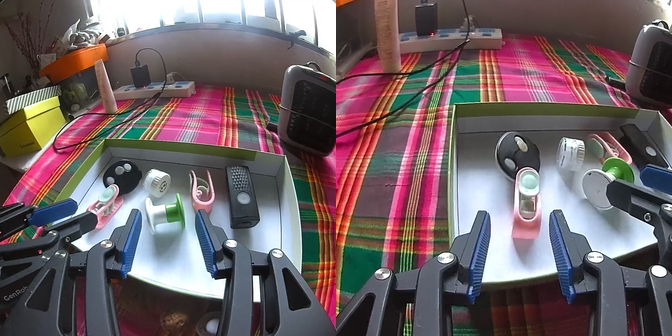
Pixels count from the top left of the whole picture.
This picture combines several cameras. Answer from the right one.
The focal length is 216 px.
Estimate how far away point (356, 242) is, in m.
0.12
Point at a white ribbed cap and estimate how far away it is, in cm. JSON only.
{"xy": [570, 153], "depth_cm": 17.0}
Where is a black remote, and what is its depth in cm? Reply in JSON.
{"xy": [642, 146], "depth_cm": 19.3}
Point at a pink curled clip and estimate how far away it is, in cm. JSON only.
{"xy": [609, 146], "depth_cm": 19.1}
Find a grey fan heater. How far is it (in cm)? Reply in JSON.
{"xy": [661, 63], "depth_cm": 25.0}
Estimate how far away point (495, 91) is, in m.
0.26
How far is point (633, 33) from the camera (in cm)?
52.4
